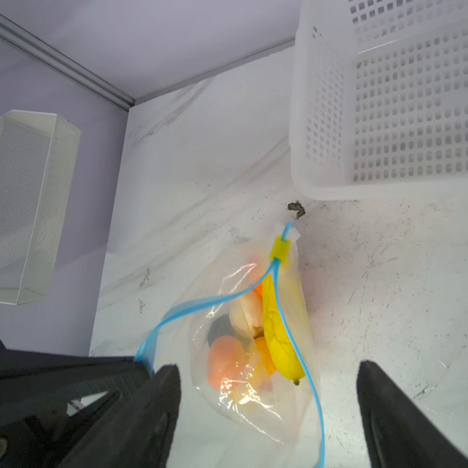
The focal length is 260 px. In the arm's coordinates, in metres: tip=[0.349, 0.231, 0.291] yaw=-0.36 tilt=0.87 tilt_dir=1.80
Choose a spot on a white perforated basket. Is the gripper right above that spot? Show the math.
White perforated basket: at (445, 93)
Going straight down, the gripper lands at: (386, 315)
Error right in the image ~ 0.093 m
Error up in the image ~ 0.245 m
Image right, in the arm's axes = (cos(yaw), sin(yaw)) = (cos(-0.36), sin(-0.36)) = (0.936, -0.352)
Image up, in the arm's axes = (-sin(yaw), cos(yaw)) = (0.352, 0.936)
Move = error right * image right + error up * image up = 0.093 * (0.936, -0.352) + 0.245 * (0.352, 0.936) = (0.173, 0.197) m
Target = tip + move = (0.349, 0.231) + (0.173, 0.197) = (0.522, 0.428) m
Distance to move = sqrt(0.173**2 + 0.197**2) = 0.262 m
Lined up (within 0.02 m)? 0.262 >= 0.02, so no
